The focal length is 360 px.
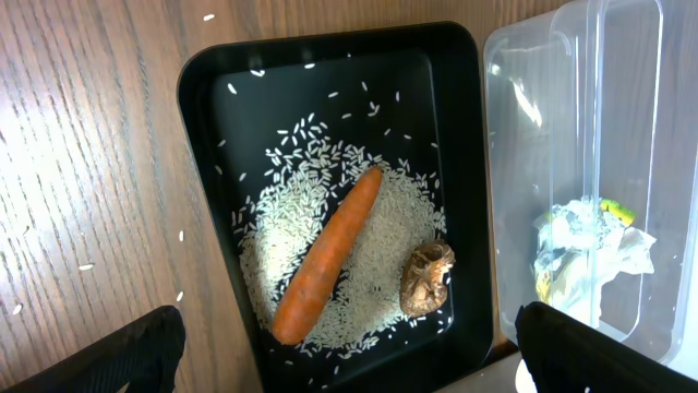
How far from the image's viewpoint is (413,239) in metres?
0.286

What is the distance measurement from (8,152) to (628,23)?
0.444 m

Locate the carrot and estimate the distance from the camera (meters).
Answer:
[326,253], 0.236 meters

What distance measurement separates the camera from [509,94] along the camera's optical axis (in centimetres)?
29.7

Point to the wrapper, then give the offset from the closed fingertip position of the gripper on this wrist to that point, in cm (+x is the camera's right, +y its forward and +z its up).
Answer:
[590, 246], offset (21.7, 22.2, -1.0)

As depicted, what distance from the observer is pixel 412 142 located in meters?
0.270

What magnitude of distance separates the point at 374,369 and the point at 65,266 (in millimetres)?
232

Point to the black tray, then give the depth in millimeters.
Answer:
(207,142), 210 millimeters

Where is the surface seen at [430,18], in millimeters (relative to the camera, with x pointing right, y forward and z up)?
(57, 256, 130)

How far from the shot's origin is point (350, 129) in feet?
0.810

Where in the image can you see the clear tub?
[513,130]

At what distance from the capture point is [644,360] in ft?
0.205

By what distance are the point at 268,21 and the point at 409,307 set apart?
222mm

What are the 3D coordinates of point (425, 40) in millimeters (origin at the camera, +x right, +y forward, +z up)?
(51, 245, 108)

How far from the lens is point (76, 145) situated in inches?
7.40

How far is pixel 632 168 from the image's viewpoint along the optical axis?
0.325 meters

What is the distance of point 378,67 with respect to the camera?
24.6cm

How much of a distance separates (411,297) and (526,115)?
0.613 feet

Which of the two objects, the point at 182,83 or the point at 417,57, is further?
the point at 417,57

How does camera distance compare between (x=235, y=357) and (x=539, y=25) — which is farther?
(x=539, y=25)
